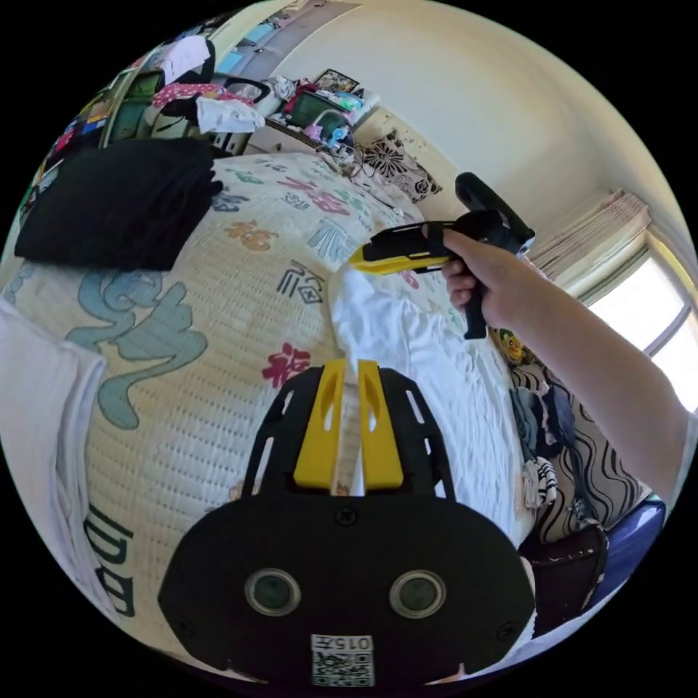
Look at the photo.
Tell which is farther away: the spot at pixel <212, 216> or the spot at pixel <309, 380>.
A: the spot at pixel <309, 380>
B: the spot at pixel <212, 216>
B
Tell which is farther away: the spot at pixel <360, 314> or the spot at pixel <318, 185>.
A: the spot at pixel <318, 185>
B: the spot at pixel <360, 314>
A
Tell which is farther away: the spot at pixel <391, 434> or the spot at pixel <240, 416>.
A: the spot at pixel <391, 434>
B: the spot at pixel <240, 416>
B
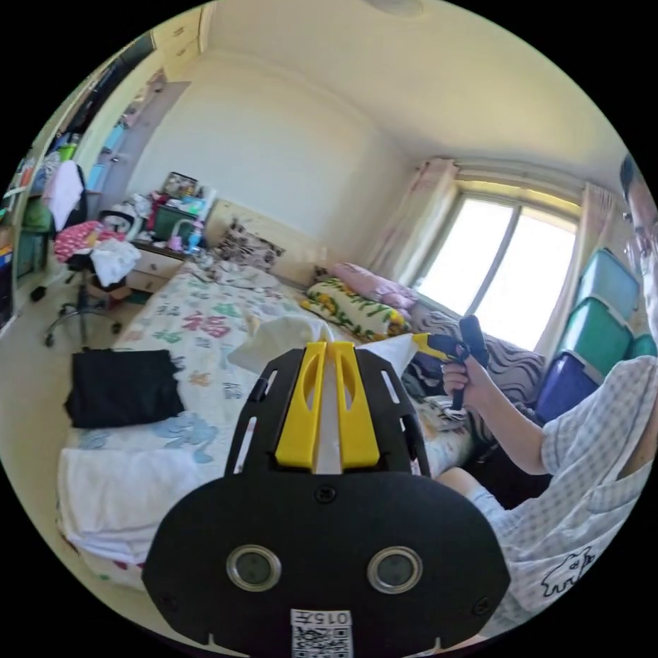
Tell which is farther away: the spot at pixel <243, 245> or the spot at pixel <410, 265>.
A: the spot at pixel <243, 245>
B: the spot at pixel <410, 265>
B
Tell which is farther away: the spot at pixel <282, 210> or the spot at pixel <218, 268>.
A: the spot at pixel <218, 268>
B: the spot at pixel <282, 210>
B
Tell which is farther away: the spot at pixel <192, 240> or the spot at pixel <417, 185>.
A: the spot at pixel <417, 185>
B: the spot at pixel <192, 240>
A
